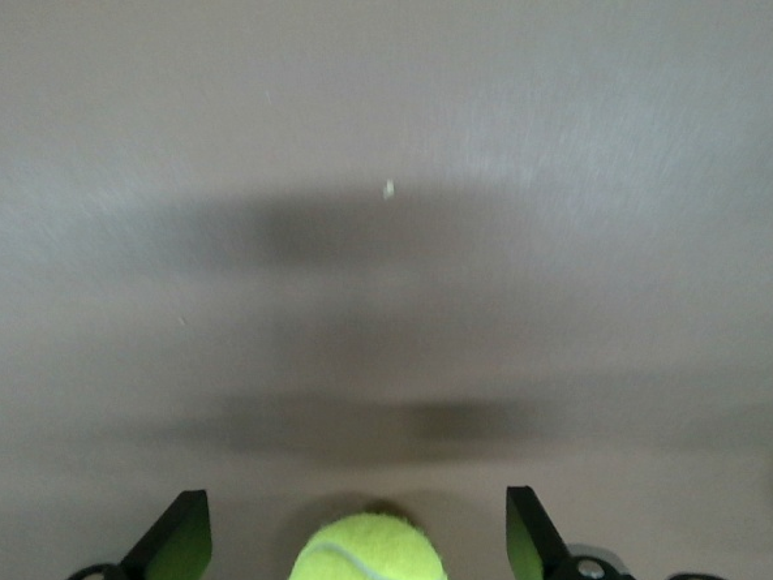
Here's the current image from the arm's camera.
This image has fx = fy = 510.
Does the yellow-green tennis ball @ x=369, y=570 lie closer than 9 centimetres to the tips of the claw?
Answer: yes
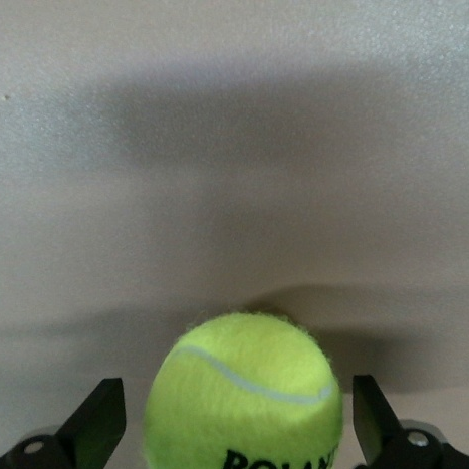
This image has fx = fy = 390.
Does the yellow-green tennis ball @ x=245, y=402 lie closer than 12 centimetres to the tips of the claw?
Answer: yes
